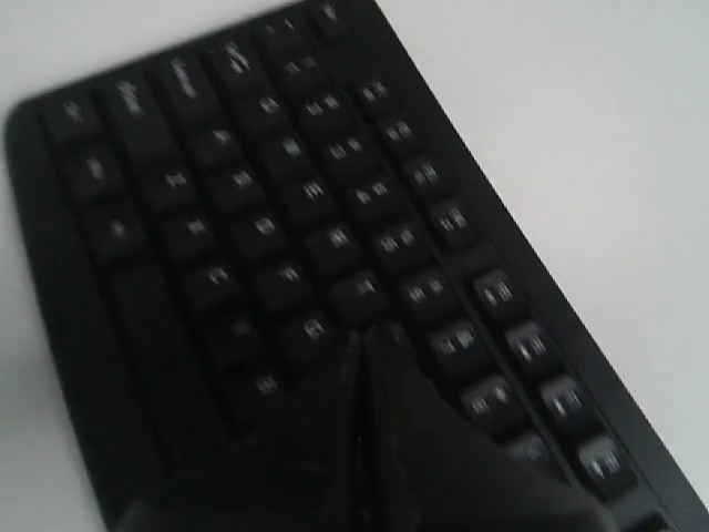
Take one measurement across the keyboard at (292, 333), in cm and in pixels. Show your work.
True size ≈ 14.6 cm
Endpoints: (68, 406), (535, 255)
Size in the image = √((535 - 68)² + (406 - 255)²) = 491 px
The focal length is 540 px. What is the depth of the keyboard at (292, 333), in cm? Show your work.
Distance = focal length × true size / size in the image = 540 × 14.6 / 491 = 16.1 cm
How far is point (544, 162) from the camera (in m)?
0.208
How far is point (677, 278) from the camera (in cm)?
19.6
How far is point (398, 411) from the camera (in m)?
0.080
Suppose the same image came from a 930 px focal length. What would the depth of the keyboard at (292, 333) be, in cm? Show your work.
Distance = focal length × true size / size in the image = 930 × 14.6 / 491 = 27.7 cm
